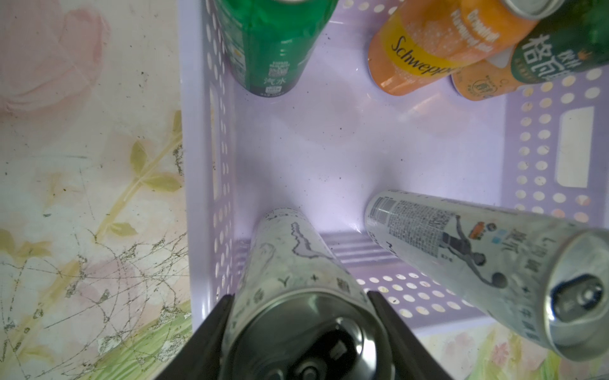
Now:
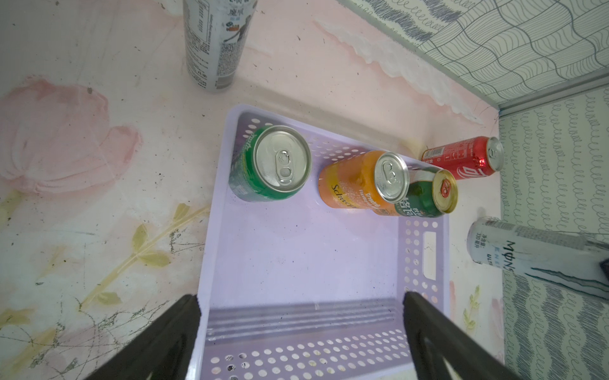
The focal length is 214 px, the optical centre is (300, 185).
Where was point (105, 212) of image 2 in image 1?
[90, 129]
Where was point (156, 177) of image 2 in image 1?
[139, 77]
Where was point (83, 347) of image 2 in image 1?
[111, 279]
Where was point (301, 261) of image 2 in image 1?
[351, 177]
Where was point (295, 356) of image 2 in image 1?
hidden
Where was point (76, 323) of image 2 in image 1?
[97, 255]
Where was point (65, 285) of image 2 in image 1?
[73, 216]
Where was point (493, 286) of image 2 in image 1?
out of view
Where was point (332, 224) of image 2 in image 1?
[395, 122]
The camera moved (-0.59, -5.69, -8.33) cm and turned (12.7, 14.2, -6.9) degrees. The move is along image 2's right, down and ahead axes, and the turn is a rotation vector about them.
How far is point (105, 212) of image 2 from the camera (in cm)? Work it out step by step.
Match in image 1: (90, 129)
Lens distortion: small
With the camera's turn undone = (90, 129) rotated by (-12.7, -14.2, 6.9) degrees = (-22, 132)
Disparity in x = -22 - 105 = -127 px
Pixels from centre = -22 - 300 = -322 px
Depth = (focal length × move right - pixels from centre × move ahead) / disparity = (214 × (-0.59) - (-322) × (-8.33)) / (-127) = (-126.26 - 2682.26) / (-127) = -2808.52 / (-127) = 22.1 cm
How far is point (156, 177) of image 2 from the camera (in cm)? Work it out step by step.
Match in image 1: (139, 77)
Lens distortion: small, but non-square pixels can throw off triangulation
Estimated depth ≈ 24.1 cm
